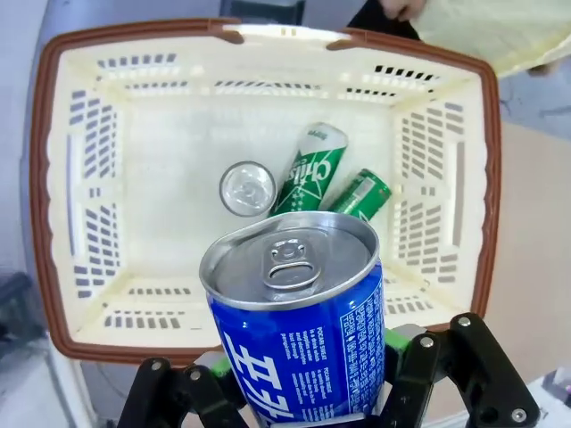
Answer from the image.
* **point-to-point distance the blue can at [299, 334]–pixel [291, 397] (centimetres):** 2.5
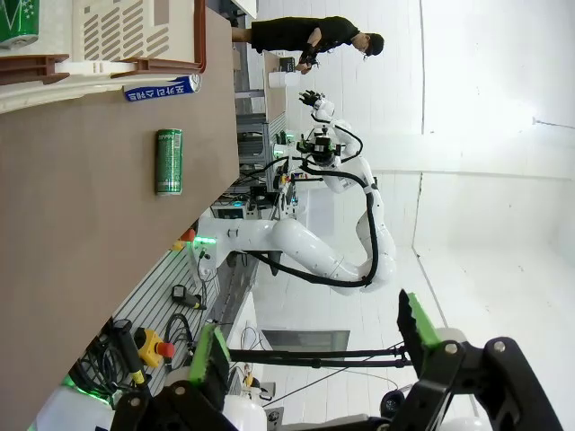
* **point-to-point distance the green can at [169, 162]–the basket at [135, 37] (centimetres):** 30.5
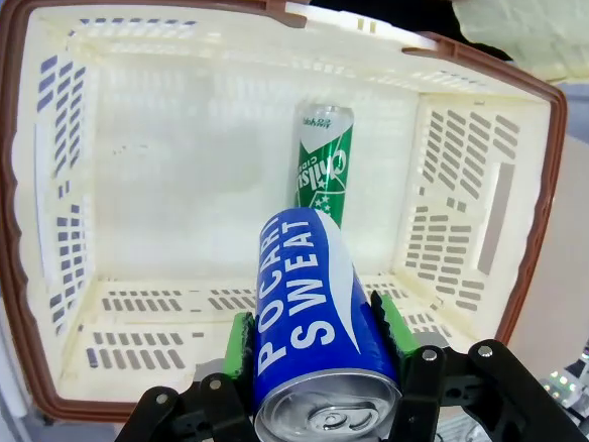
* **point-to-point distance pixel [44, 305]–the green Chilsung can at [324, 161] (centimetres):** 26.9
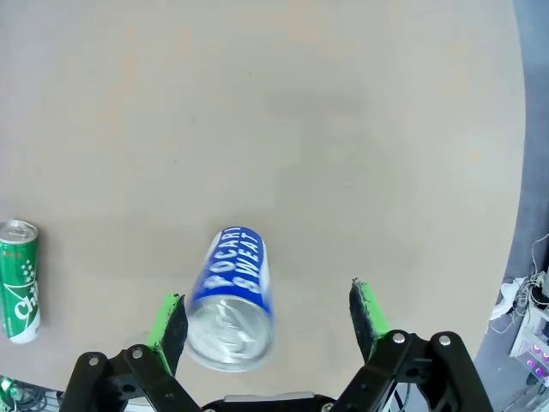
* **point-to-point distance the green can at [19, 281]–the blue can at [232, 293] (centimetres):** 25.1
